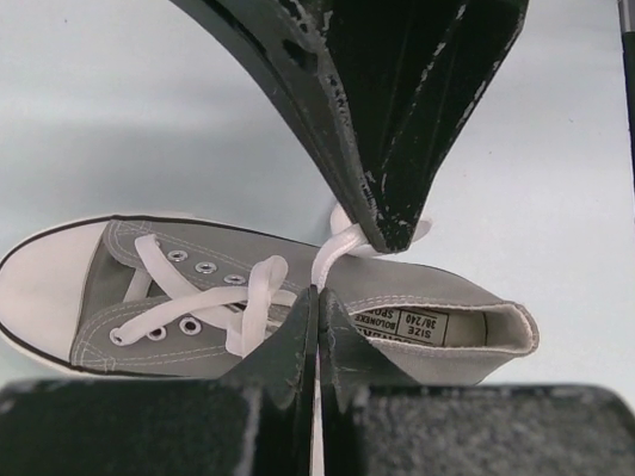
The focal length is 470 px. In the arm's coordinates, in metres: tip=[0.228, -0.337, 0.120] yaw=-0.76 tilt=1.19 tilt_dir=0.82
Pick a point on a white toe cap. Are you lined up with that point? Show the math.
White toe cap: at (37, 285)
Going straight down, the gripper lands at: (326, 340)
Gap right in the picture ≈ -0.135 m
Gap up in the picture ≈ 0.022 m
Picture right, in the arm's axes = (cos(yaw), sin(yaw)) = (cos(-0.76), sin(-0.76)) = (0.725, -0.689)
Picture up, in the arm's axes = (-sin(yaw), cos(yaw)) = (0.689, 0.725)
Move = gap right · picture right + gap up · picture up = -0.135 · (0.725, -0.689) + 0.022 · (0.689, 0.725) = (-0.083, 0.109) m
Target = tip + move = (0.228, -0.337) + (-0.083, 0.109) = (0.145, -0.228) m
Distance to move = √((-0.083)² + 0.109²) = 0.137 m
Lined up (within 0.02 m)? 0.137 ≥ 0.02, so no
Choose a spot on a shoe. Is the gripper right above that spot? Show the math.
Shoe: at (103, 296)
Going straight down, the gripper lands at: (326, 340)
Gap right in the picture ≈ -0.102 m
Gap up in the picture ≈ 0.016 m
Picture right, in the arm's axes = (cos(yaw), sin(yaw)) = (cos(-0.76), sin(-0.76)) = (0.725, -0.689)
Picture up, in the arm's axes = (-sin(yaw), cos(yaw)) = (0.689, 0.725)
Move = gap right · picture right + gap up · picture up = -0.102 · (0.725, -0.689) + 0.016 · (0.689, 0.725) = (-0.063, 0.082) m
Target = tip + move = (0.228, -0.337) + (-0.063, 0.082) = (0.165, -0.255) m
Distance to move = √((-0.063)² + 0.082²) = 0.103 m
Lined up (within 0.02 m)? 0.103 ≥ 0.02, so no
